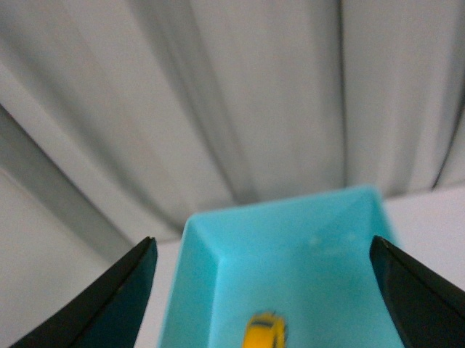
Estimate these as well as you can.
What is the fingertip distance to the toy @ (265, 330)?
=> 245 mm
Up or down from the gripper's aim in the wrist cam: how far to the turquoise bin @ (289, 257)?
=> Down: 225 mm
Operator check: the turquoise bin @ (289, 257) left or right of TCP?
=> Right
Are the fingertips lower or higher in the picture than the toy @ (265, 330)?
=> Higher
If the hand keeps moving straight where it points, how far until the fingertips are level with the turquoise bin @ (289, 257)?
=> 213 mm
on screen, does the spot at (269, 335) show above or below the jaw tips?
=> Below
